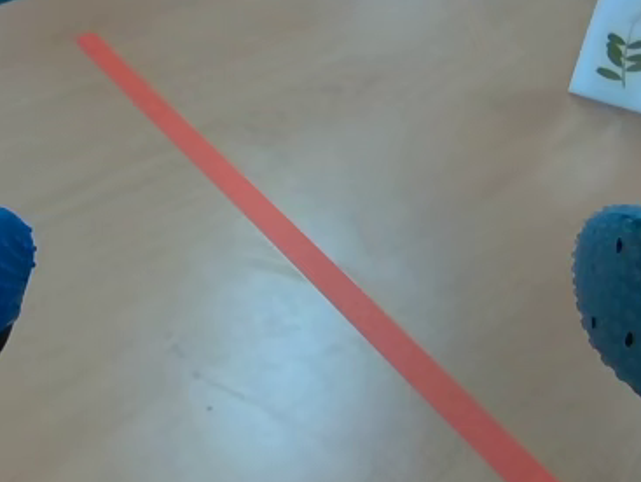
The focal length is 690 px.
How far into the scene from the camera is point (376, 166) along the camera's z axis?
477 mm

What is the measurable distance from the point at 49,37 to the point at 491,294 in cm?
42.5

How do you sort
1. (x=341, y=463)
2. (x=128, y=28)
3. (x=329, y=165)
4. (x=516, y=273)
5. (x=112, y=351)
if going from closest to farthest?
(x=341, y=463), (x=112, y=351), (x=516, y=273), (x=329, y=165), (x=128, y=28)

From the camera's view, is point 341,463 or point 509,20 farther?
point 509,20

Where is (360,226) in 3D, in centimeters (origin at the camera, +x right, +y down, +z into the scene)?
(2.5, -1.0, 44.0)

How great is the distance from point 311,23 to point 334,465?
1.303 feet

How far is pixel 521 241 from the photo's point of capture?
17.22 inches

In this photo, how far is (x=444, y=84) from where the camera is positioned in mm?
544

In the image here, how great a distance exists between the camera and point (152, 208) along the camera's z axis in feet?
1.450

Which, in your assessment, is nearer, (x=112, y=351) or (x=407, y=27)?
(x=112, y=351)

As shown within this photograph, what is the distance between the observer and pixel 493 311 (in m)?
0.402

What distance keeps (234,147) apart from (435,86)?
0.170 m

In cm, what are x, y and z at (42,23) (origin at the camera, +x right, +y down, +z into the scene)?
(-24.9, -19.6, 58.5)

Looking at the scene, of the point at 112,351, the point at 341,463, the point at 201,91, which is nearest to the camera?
the point at 341,463

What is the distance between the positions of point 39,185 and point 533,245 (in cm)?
32.5

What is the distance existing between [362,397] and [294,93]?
0.261 metres

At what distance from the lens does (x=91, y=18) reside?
0.594 meters

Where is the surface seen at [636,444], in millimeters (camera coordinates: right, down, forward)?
(153, 99, 355)

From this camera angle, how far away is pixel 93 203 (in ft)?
1.450

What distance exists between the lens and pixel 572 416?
14.27 inches

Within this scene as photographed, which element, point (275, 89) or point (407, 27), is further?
point (407, 27)

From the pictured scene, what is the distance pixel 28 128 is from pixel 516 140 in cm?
35.6

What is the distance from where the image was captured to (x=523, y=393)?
0.369 m
